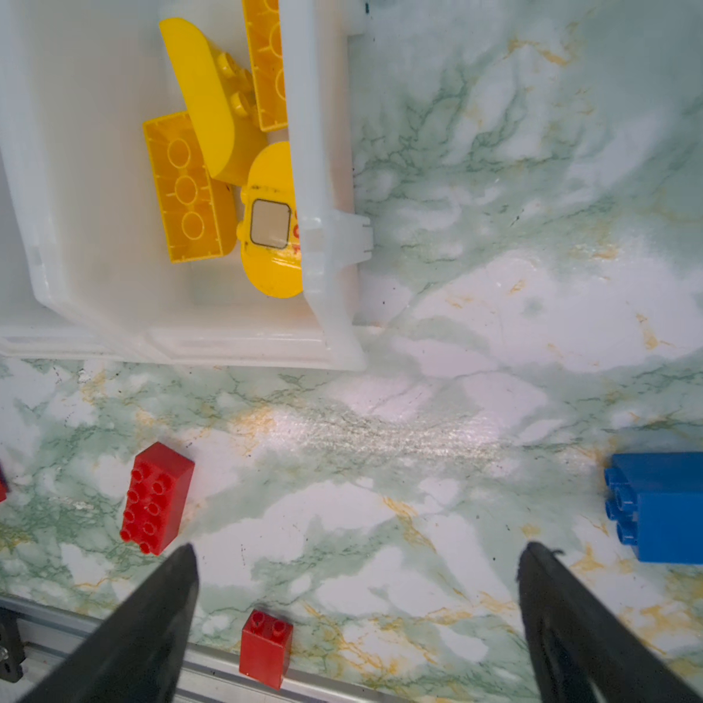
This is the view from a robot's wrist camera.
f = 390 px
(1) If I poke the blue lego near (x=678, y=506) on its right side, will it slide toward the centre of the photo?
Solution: yes
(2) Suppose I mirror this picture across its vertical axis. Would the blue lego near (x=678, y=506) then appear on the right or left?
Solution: left
